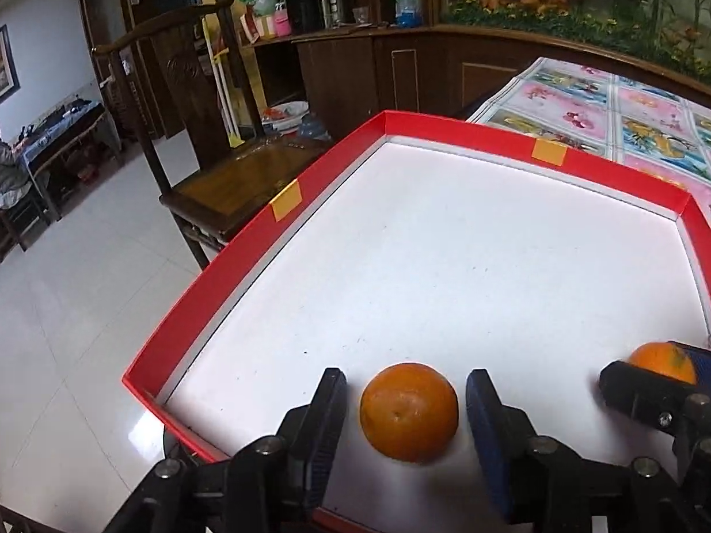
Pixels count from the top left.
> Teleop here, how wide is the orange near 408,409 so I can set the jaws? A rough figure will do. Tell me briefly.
Something like 31mm.
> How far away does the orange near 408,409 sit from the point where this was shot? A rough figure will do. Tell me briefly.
Depth: 99mm.
